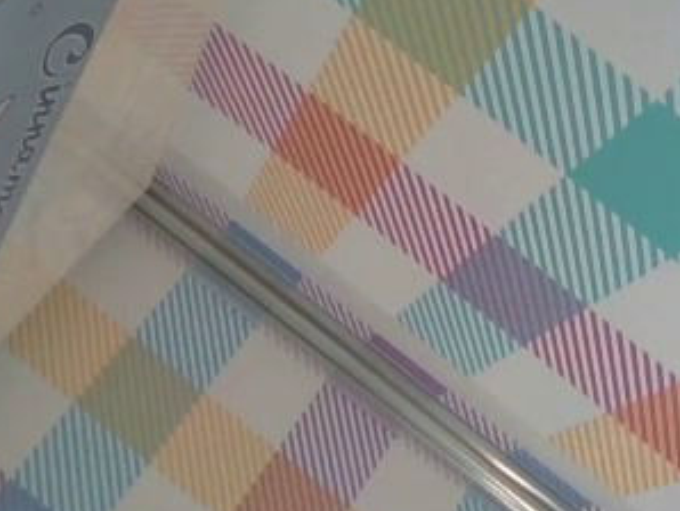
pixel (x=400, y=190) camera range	70.7 centimetres
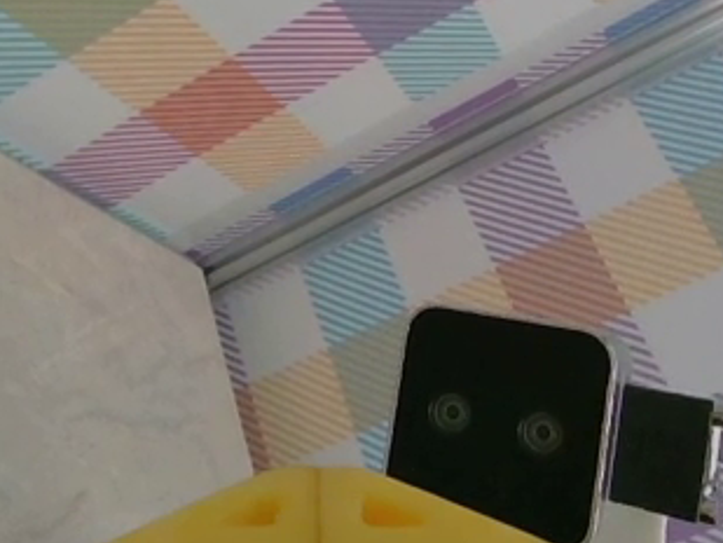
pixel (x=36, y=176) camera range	67.3 centimetres
